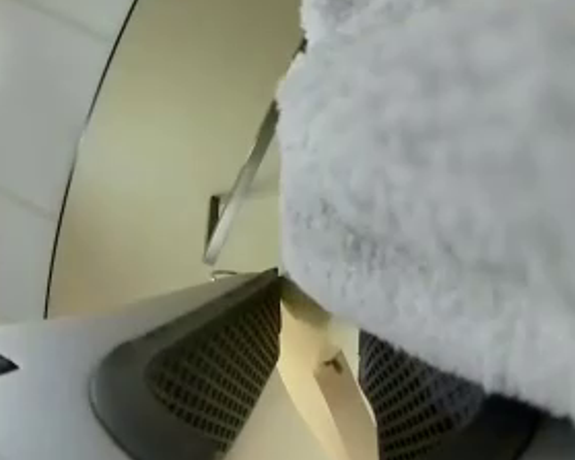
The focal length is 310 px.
In this photo, of the spot at (91, 69) and the spot at (260, 155), the one closer to the camera is the spot at (260, 155).
The z-distance from the camera to the spot at (71, 87) is 24.8 inches.
From the viewpoint of this photo, the spot at (207, 95) is 21.8 inches away.
The spot at (188, 196) has a depth from the camera of 25.8 inches.
The picture puts the spot at (215, 85) at a depth of 21.5 inches.
